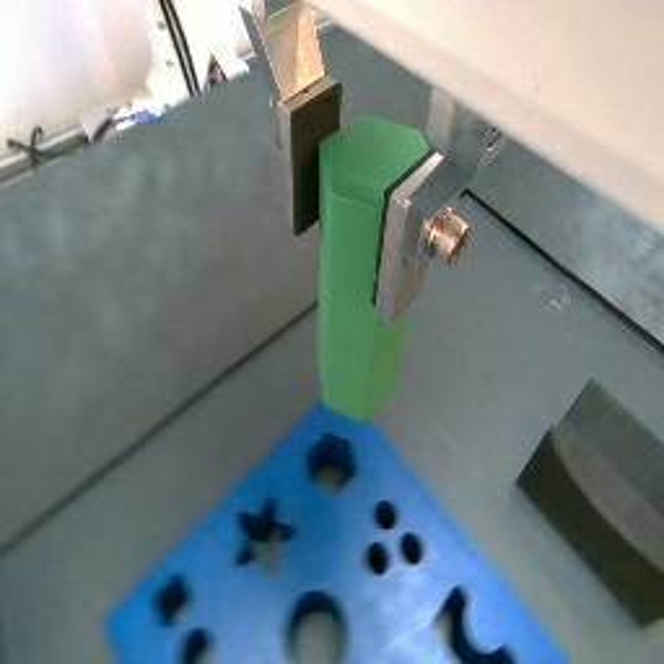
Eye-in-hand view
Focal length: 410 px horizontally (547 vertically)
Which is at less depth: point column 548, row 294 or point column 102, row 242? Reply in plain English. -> Point column 102, row 242, I think.
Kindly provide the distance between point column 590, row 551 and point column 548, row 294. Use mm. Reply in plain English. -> 243mm or so.
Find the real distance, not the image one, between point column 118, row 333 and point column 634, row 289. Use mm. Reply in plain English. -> Around 561mm, point to point.
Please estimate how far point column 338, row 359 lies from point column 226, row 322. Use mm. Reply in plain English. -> It comes to 282mm.
